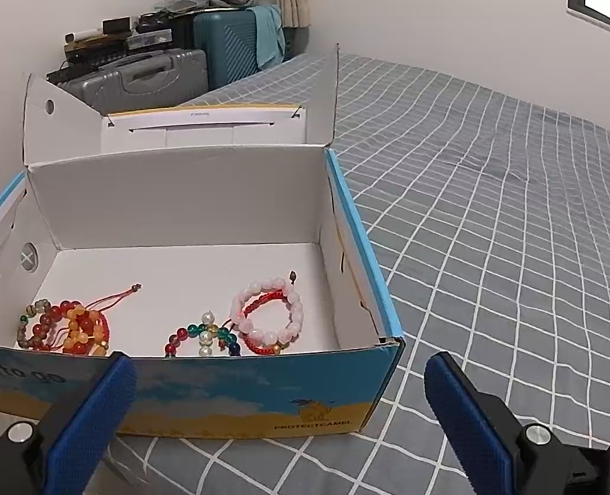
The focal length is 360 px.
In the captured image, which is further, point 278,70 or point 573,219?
point 278,70

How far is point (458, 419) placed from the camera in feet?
0.274

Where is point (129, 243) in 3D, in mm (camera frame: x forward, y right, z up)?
(385, -202, 5)

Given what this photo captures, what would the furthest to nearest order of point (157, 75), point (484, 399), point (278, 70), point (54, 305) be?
point (278, 70) > point (157, 75) > point (54, 305) > point (484, 399)

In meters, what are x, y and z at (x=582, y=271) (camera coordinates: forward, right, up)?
(0.410, 0.402, -0.030)

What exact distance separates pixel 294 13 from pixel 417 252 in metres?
1.134

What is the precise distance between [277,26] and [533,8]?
90.9 centimetres

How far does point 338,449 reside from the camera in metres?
0.230

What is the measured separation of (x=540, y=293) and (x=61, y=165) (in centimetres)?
55.7

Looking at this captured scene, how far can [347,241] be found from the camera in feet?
0.878

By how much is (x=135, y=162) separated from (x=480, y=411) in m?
0.351

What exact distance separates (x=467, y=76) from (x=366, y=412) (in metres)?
1.236

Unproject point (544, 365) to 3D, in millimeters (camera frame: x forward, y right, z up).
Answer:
(283, 234, -112)

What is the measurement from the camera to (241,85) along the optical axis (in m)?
0.983

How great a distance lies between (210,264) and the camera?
0.376 m

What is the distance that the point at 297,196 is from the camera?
14.67 inches

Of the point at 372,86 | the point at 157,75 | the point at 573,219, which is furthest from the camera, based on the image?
the point at 372,86

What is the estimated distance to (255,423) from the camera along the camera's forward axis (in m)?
0.217

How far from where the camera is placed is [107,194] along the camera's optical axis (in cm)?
34.2

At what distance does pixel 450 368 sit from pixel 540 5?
4.308 ft

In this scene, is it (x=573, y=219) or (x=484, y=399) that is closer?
(x=484, y=399)

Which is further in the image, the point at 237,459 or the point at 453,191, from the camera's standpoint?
the point at 453,191

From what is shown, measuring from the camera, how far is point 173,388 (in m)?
0.180
